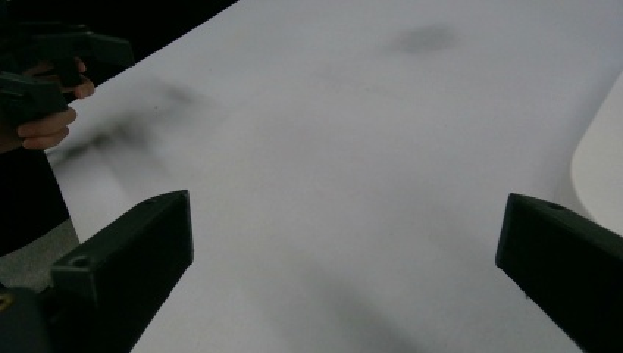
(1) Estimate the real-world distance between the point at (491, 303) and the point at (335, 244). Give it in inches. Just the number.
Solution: 3.3
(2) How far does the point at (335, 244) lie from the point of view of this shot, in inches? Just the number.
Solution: 7.6
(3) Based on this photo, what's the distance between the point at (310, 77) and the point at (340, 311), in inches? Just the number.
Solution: 9.3
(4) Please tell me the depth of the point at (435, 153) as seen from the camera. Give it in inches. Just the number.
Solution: 8.4
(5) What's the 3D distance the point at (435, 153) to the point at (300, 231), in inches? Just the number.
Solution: 4.1
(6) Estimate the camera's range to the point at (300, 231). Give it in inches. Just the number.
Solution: 8.1
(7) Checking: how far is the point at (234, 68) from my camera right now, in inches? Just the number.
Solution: 15.7
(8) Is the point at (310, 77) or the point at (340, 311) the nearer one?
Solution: point at (340, 311)
